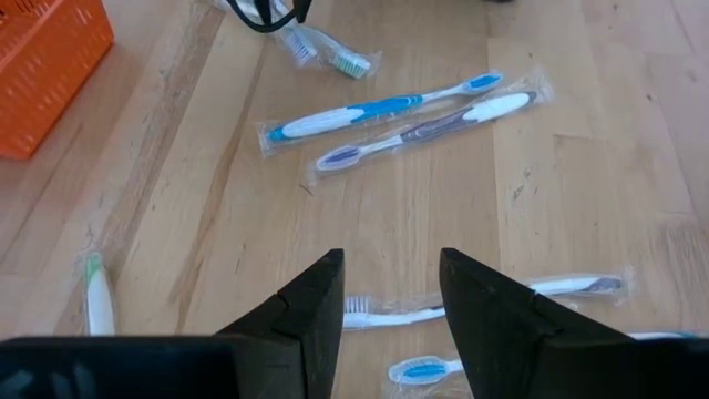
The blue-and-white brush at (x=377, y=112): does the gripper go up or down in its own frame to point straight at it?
Go up.
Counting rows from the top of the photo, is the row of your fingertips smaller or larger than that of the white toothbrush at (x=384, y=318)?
The row number is smaller for the fingertips.
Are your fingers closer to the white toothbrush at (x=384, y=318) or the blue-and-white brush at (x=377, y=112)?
My pick is the white toothbrush.
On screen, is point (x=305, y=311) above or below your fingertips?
In the 2D image, point (x=305, y=311) is below the fingertips.
